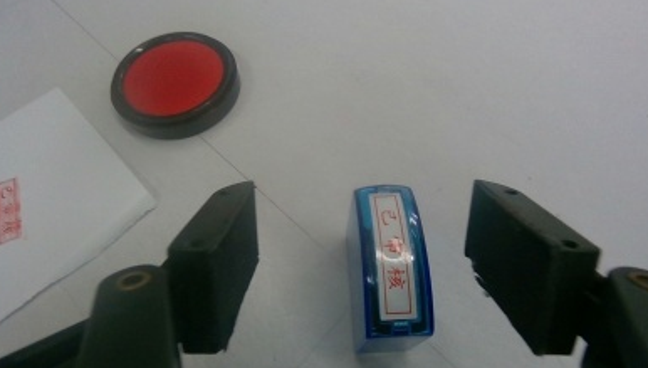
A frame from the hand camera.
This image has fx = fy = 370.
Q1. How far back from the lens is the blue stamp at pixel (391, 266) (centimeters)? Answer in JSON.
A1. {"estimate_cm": 10.2}

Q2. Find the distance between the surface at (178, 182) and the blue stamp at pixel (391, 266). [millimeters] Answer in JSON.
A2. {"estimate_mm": 126}

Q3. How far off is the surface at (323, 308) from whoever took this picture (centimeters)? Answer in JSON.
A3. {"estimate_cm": 15.4}

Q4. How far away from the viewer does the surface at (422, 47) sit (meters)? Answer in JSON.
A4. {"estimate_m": 0.222}

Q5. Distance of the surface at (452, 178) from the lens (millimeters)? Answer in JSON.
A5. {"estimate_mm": 179}

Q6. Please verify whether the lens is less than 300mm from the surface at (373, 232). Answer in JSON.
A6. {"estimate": true}

